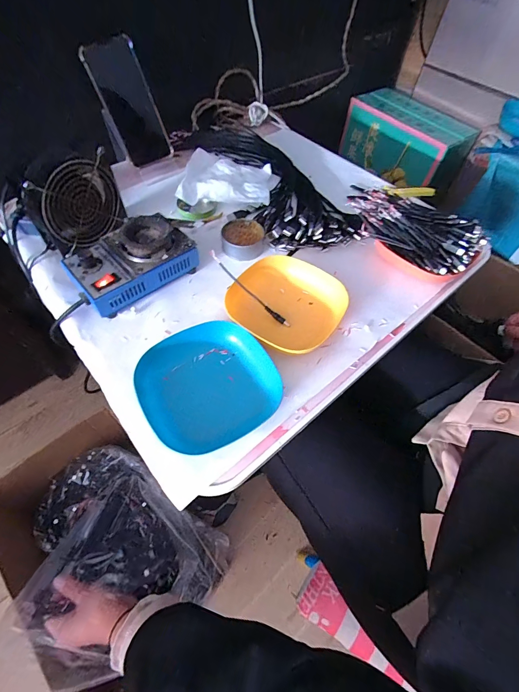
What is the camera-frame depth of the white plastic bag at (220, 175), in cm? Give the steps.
Edges: (182, 177), (269, 198)
Actual size across the view ~ 15.6 cm
Size in pixels = sqrt((269 - 182)**2 + (198 - 177)**2) = 89 px
Focal length ~ 320 px
Distance = focal length * actual size / size in pixels = 320 * 15.6 / 89 = 56.1 cm
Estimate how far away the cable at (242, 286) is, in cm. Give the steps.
Edges: (211, 254), (287, 326)
Actual size across the view ~ 13.8 cm
Size in pixels = sqrt((287 - 211)**2 + (326 - 254)**2) = 105 px
Distance = focal length * actual size / size in pixels = 320 * 13.8 / 105 = 42.1 cm
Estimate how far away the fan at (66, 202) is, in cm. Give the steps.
Edges: (49, 155), (88, 248)
Actual size across the view ~ 13.9 cm
Size in pixels = sqrt((88 - 49)**2 + (248 - 155)**2) = 101 px
Distance = focal length * actual size / size in pixels = 320 * 13.9 / 101 = 44.0 cm
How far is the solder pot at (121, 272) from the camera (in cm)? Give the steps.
Edges: (84, 296), (186, 234)
Actual size across the view ~ 16.0 cm
Size in pixels = sqrt((186 - 84)**2 + (296 - 234)**2) = 119 px
Distance = focal length * actual size / size in pixels = 320 * 16.0 / 119 = 43.0 cm
